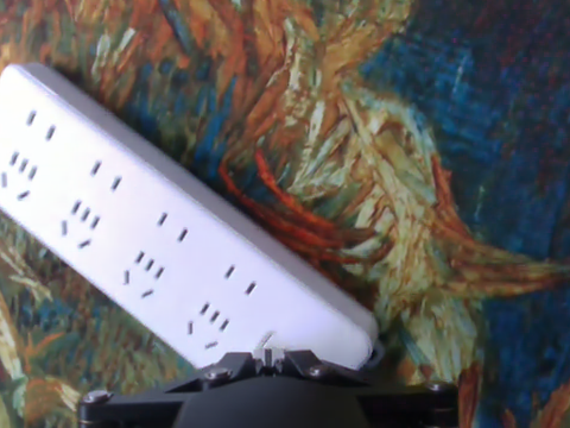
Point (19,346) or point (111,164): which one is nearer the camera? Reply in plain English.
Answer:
When point (19,346) and point (111,164) are compared by distance to the camera, the closer is point (111,164).
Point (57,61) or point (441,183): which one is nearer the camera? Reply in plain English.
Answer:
When point (57,61) and point (441,183) are compared by distance to the camera, the closer is point (441,183).
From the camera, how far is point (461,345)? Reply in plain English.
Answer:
The depth of point (461,345) is 26.1 cm.
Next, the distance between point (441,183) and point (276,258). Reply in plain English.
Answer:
The segment joining point (441,183) and point (276,258) has a length of 8.4 cm.
